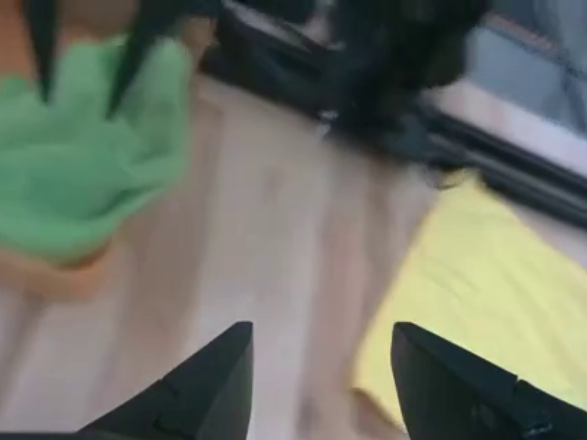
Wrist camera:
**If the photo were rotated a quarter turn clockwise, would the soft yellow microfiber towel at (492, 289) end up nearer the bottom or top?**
bottom

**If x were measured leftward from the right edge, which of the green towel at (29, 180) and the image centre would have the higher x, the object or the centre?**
the object

